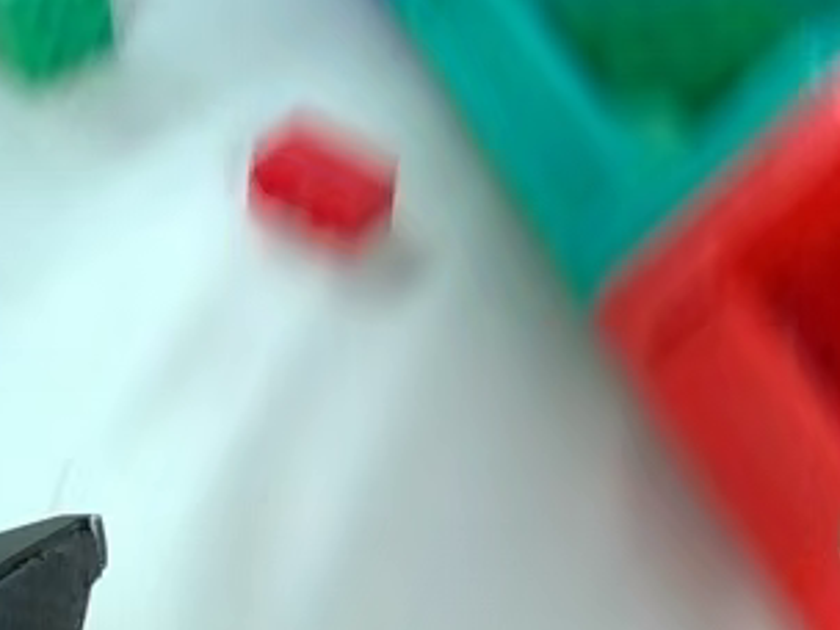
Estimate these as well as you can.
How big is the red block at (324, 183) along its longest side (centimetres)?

Estimated 4 centimetres.

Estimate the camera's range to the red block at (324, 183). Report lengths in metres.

Approximately 0.27 metres.

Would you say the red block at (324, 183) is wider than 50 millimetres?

No

